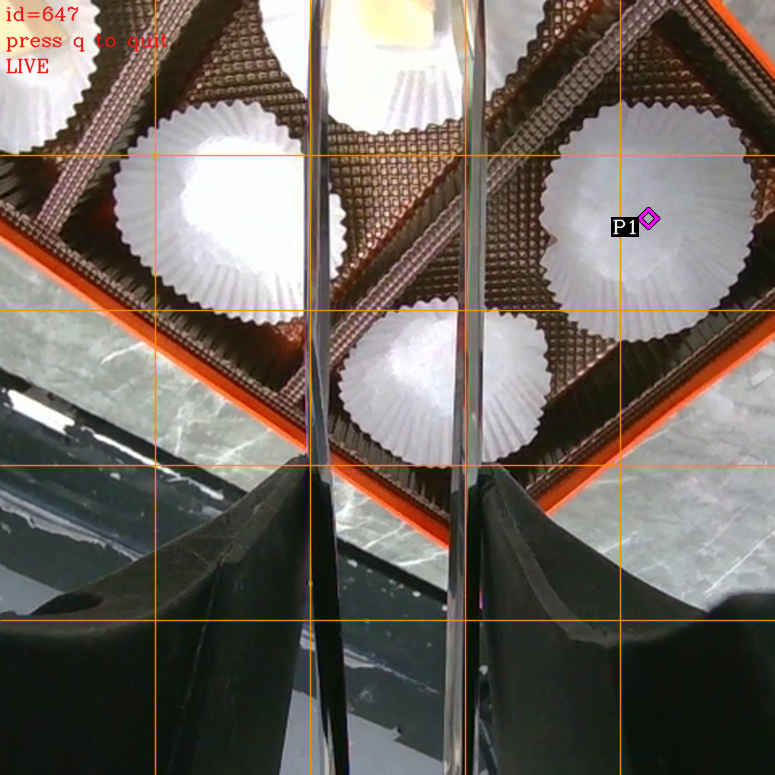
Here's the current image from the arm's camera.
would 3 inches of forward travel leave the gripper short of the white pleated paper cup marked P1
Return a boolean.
true
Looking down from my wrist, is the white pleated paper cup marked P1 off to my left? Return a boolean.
false
